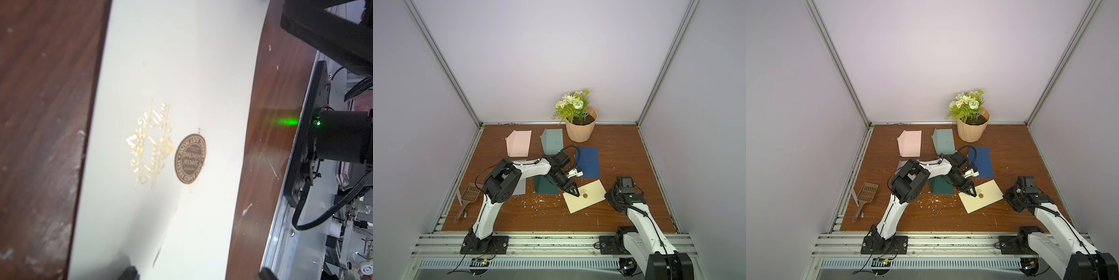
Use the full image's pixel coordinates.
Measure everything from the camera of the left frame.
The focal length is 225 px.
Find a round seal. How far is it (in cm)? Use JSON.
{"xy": [190, 158], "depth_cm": 11.9}
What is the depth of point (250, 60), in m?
0.156
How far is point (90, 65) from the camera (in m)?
0.073
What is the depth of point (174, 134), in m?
0.107
